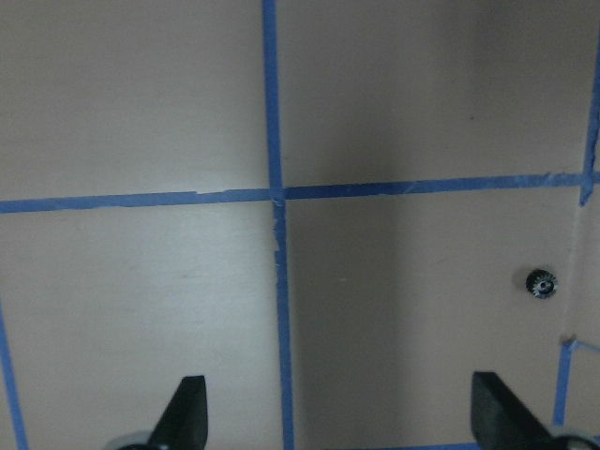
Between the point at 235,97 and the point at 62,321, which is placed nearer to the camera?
the point at 235,97

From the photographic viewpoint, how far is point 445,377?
0.387 meters

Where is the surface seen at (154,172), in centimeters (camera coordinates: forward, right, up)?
(34.3, -11.7, 4.3)

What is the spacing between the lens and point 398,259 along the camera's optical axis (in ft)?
1.190

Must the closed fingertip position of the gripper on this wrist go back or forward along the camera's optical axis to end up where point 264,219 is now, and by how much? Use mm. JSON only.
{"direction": "forward", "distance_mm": 193}

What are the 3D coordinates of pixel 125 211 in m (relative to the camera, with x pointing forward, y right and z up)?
(0.349, -0.142, 0.012)

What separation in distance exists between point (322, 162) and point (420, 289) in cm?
13.6

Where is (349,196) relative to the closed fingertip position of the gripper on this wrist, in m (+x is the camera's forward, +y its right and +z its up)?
(0.191, 0.025, 0.082)

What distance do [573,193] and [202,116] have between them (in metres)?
0.305

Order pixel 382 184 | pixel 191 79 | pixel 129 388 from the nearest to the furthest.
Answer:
pixel 191 79, pixel 382 184, pixel 129 388

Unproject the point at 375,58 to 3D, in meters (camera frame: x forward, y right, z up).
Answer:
(0.326, 0.055, 0.126)

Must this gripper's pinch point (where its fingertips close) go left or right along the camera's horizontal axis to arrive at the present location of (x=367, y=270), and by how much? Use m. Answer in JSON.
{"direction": "right", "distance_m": 0.043}

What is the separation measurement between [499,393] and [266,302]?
0.254 metres

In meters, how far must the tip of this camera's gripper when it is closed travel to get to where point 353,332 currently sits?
0.222

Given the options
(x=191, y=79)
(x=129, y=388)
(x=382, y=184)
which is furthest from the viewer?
(x=129, y=388)

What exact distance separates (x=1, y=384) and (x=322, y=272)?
0.302 m

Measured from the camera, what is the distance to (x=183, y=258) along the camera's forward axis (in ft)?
1.177

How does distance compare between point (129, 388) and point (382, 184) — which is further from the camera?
point (129, 388)

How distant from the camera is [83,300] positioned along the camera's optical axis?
1.199ft

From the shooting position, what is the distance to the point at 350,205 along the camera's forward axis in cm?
35.3

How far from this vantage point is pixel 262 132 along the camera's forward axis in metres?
0.338

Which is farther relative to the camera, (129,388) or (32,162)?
(129,388)

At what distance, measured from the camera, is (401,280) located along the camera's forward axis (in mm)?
367

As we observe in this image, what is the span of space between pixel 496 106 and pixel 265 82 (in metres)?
0.179

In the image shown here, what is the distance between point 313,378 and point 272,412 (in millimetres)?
50

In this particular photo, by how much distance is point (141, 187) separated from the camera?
13.58 inches

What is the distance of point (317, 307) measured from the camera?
0.371 m
